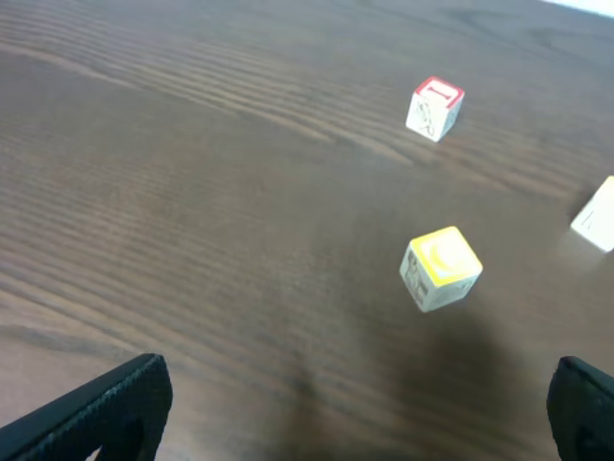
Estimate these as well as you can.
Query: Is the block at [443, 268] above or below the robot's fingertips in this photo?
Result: Above
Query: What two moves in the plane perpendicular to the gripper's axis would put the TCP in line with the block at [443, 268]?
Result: Right by 4.5cm; down by 3.8cm
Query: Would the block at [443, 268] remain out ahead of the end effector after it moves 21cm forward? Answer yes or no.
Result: No
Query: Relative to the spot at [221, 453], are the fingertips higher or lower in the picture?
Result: Higher
